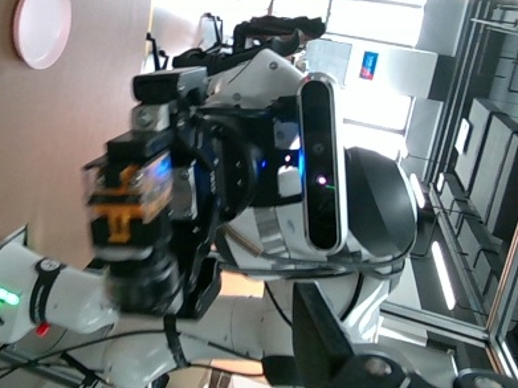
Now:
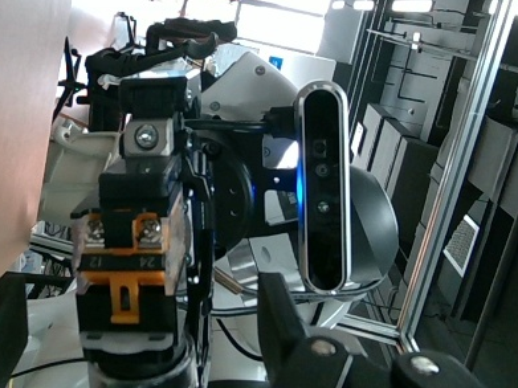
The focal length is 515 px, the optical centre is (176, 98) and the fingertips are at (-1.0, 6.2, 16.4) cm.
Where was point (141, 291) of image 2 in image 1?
[131, 220]
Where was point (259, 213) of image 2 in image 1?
[268, 183]
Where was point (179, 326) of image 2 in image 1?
[161, 248]
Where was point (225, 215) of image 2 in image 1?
[233, 184]
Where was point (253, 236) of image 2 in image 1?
[264, 205]
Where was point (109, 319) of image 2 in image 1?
[109, 237]
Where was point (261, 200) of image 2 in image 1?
[273, 175]
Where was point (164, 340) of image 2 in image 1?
[145, 252]
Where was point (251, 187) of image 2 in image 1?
[256, 162]
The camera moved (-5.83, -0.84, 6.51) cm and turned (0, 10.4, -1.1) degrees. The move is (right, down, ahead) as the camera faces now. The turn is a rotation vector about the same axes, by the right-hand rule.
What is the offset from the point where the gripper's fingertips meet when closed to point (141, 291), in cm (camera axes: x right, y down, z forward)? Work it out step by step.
Same point in image 1: (131, 220)
Lens distortion: small
Corrected for the turn = (131, 220) rotated by (0, -10.4, 1.1) degrees = (32, 222)
Parallax in x = 32 - 141 = -109 px
Pixels from centre = 32 - 176 = -144 px
Depth = (focal length * move right - pixels from centre * move ahead) / parallax = (515 * (-5.83) - (-144) * 6.51) / (-109) = (-3002.45 - (-937.44)) / (-109) = -2065.01 / (-109) = 18.9 cm
Right of the camera = (x - centre x) * depth / focal length = (141 - 176) * 18.9 / 515 = -1.3 cm
Down from the camera = (y - centre y) * depth / focal length = (291 - 98) * 18.9 / 515 = 7.1 cm
From the fingertips = (right, down, depth) - fingertips = (-1.3, 7.1, 18.9) - (-1.0, 6.2, 16.4) = (-0.3, 0.9, 2.5) cm
Between the fingers? no
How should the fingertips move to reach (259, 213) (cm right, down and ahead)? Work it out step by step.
Same point in image 1: (268, 183)
Lens distortion: small
Corrected for the turn = (268, 183) rotated by (0, -10.4, 1.1) degrees = (172, 183)
Parallax in x = 172 - 259 = -87 px
Pixels from centre = 172 - 176 = -4 px
Depth = (focal length * move right - pixels from centre * move ahead) / parallax = (515 * (-5.83) - (-4) * 6.51) / (-87) = (-3002.45 - (-26.04)) / (-87) = -2976.41 / (-87) = 34.2 cm
Right of the camera = (x - centre x) * depth / focal length = (259 - 176) * 34.2 / 515 = 5.5 cm
Down from the camera = (y - centre y) * depth / focal length = (213 - 98) * 34.2 / 515 = 7.6 cm
From the fingertips = (right, down, depth) - fingertips = (5.5, 7.6, 34.2) - (-1.0, 6.2, 16.4) = (6.5, 1.4, 17.8) cm
Between the fingers? no
